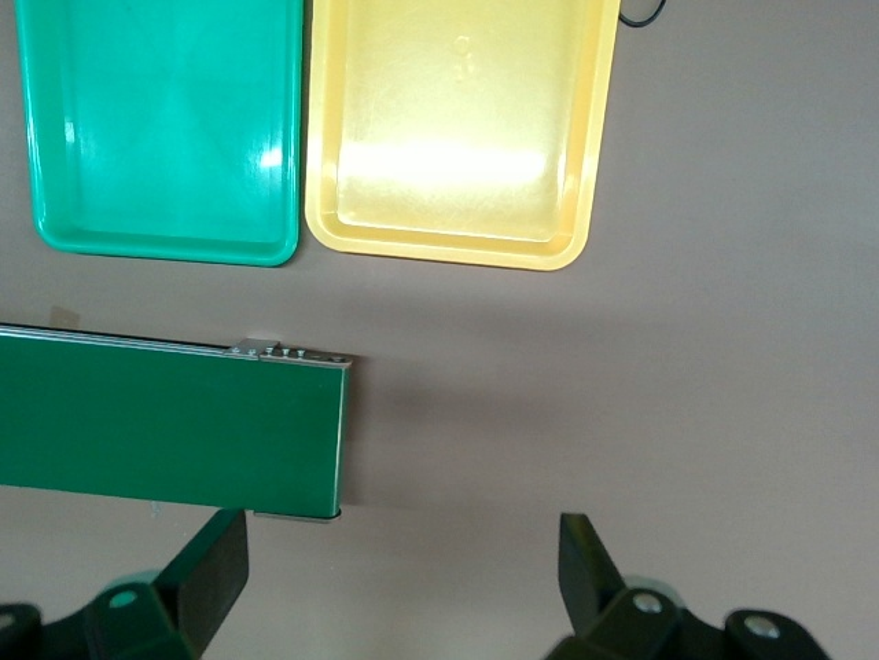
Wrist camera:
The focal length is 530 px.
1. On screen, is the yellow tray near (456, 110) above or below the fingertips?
Above.
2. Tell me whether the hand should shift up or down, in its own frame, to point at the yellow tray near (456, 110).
up
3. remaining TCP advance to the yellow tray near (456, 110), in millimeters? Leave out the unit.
366
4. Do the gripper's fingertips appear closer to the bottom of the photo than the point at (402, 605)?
No.
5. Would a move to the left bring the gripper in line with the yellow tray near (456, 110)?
No.
